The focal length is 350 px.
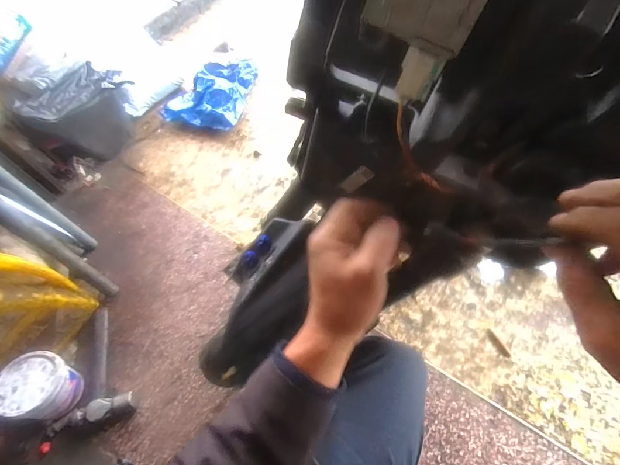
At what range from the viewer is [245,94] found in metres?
1.270

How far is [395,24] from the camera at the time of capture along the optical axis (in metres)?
0.173

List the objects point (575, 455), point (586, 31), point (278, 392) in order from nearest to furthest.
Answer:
point (586, 31), point (278, 392), point (575, 455)

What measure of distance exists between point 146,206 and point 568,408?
47.19 inches

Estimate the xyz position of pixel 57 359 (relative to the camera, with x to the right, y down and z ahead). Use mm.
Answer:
(-516, 261, 749)

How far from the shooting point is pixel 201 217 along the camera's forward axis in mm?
1039

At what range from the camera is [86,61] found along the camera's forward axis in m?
1.032

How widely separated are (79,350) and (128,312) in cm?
12.6

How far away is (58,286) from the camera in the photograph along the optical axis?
0.822 metres

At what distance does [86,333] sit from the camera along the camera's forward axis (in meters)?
0.866

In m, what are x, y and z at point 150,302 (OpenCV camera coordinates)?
(-0.403, 0.177, 0.911)

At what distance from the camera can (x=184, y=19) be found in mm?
1591

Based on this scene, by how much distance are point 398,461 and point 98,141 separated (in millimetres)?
1182

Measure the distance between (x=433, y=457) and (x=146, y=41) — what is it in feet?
5.567

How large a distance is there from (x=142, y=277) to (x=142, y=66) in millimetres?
741

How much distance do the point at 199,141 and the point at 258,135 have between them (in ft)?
0.644

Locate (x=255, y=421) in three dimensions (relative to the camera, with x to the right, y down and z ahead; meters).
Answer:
(-0.042, 0.146, 0.274)

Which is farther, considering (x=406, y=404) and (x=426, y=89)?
(x=406, y=404)

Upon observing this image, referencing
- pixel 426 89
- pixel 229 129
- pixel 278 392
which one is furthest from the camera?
pixel 229 129

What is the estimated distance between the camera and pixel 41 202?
90.1 cm

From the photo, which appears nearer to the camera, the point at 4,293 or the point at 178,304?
the point at 4,293

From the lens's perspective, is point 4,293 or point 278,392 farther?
point 4,293

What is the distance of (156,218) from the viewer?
1.044 meters
